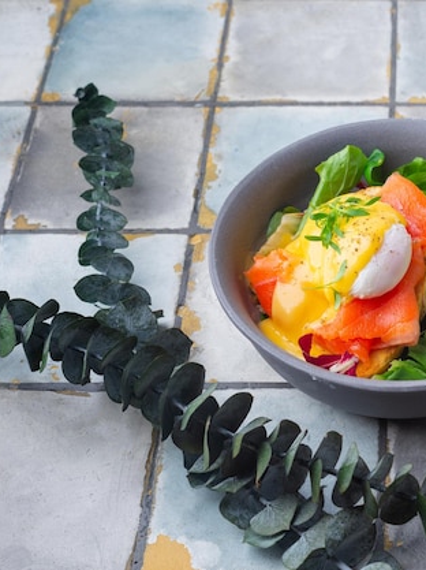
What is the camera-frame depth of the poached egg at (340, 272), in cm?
69.9
